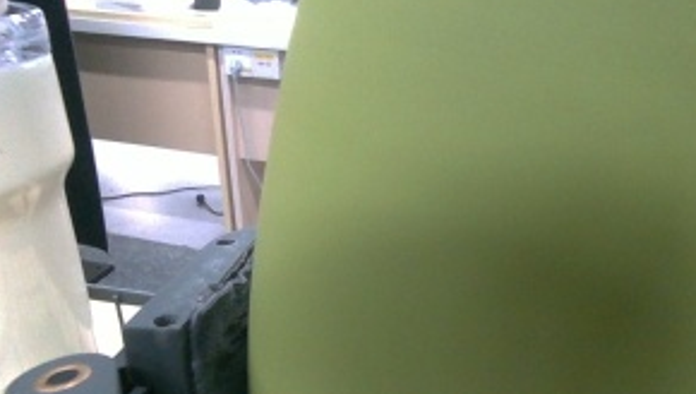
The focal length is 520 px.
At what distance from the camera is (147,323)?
0.244 feet

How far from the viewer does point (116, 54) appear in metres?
1.684

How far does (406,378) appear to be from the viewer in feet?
0.200

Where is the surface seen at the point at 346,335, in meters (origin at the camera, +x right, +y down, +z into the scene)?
(0.000, 0.017, 0.063)

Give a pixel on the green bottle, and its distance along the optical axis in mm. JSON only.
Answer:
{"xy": [526, 219], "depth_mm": 54}

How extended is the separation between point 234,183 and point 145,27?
20.50 inches

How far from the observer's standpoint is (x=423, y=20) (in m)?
0.055

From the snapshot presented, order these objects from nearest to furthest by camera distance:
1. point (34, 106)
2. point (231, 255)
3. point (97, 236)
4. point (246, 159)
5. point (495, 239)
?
point (495, 239), point (231, 255), point (34, 106), point (97, 236), point (246, 159)

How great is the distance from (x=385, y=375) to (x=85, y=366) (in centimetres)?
4.0

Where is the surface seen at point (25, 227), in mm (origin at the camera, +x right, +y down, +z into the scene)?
(-136, 13, 239)

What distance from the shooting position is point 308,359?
0.217 feet

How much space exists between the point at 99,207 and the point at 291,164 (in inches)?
62.28

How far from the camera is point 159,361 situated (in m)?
0.074

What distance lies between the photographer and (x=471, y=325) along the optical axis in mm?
57

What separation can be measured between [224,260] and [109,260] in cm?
174.9

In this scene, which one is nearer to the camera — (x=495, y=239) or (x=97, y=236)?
(x=495, y=239)

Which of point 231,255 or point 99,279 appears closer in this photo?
point 231,255

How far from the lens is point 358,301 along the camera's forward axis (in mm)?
61
